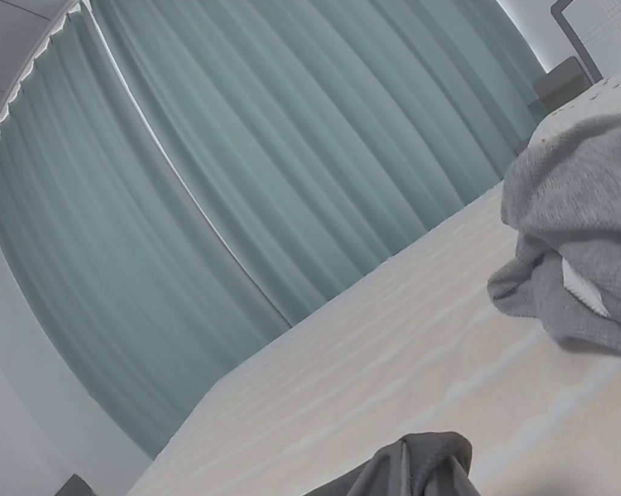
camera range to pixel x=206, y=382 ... 1.77 metres
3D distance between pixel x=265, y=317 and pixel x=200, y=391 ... 0.70 metres
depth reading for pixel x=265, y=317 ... 1.59 metres
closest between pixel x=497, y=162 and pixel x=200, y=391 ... Pixel x=497, y=162
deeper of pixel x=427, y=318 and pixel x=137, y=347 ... Pixel x=137, y=347
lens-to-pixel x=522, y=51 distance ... 1.13 metres
